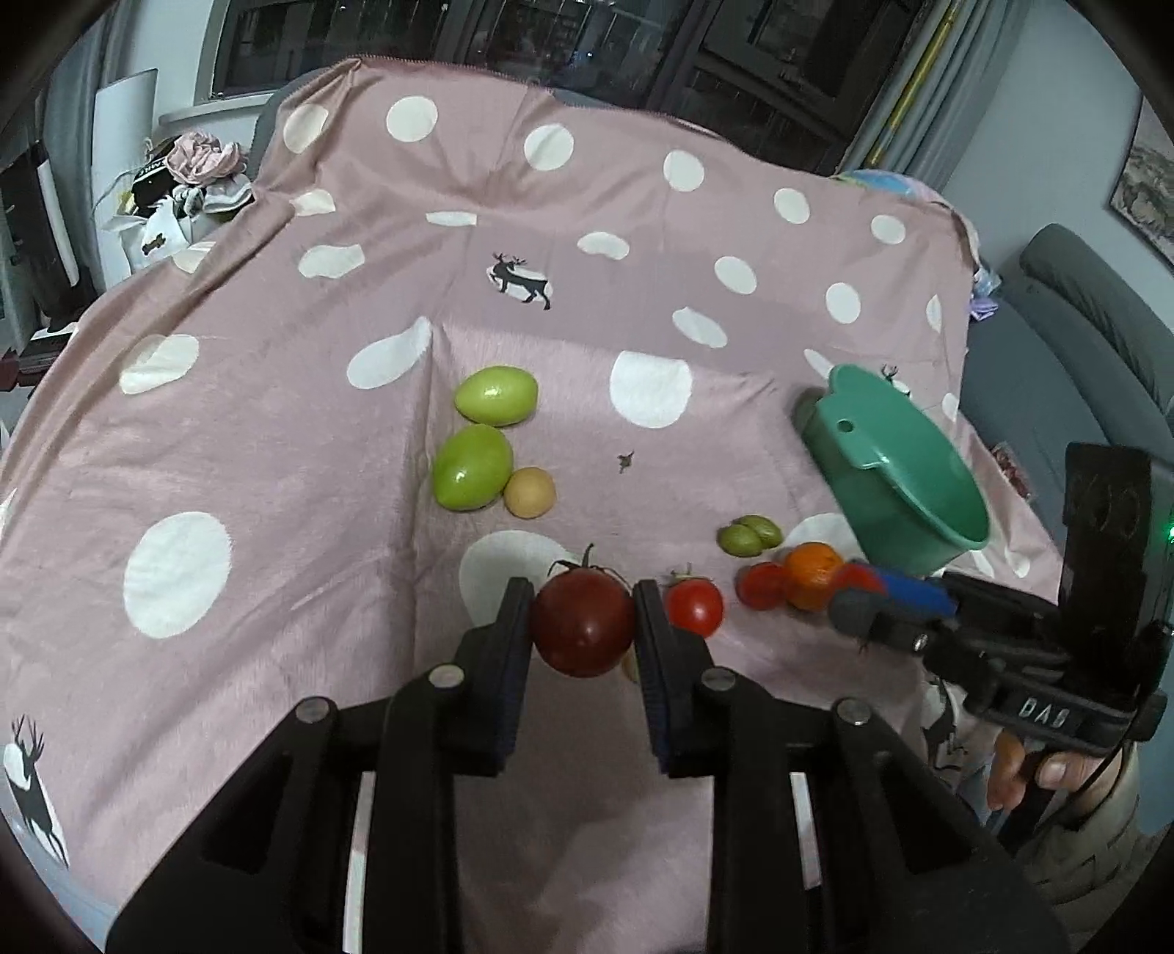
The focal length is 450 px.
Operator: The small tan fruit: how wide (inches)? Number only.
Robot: 1.1
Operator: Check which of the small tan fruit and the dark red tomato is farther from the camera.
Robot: small tan fruit
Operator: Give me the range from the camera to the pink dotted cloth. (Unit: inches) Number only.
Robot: 8.2
